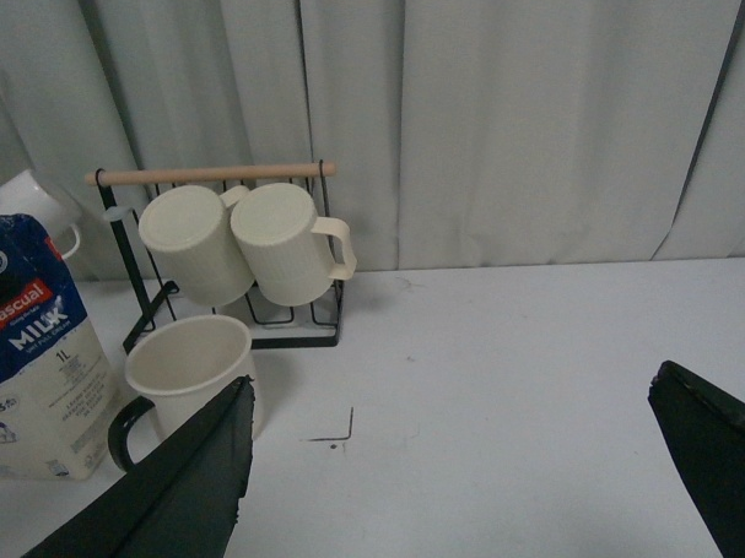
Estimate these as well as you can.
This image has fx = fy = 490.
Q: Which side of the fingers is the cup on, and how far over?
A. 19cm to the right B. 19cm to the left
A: B
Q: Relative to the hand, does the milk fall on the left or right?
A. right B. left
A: B
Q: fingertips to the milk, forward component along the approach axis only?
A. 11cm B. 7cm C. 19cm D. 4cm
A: C
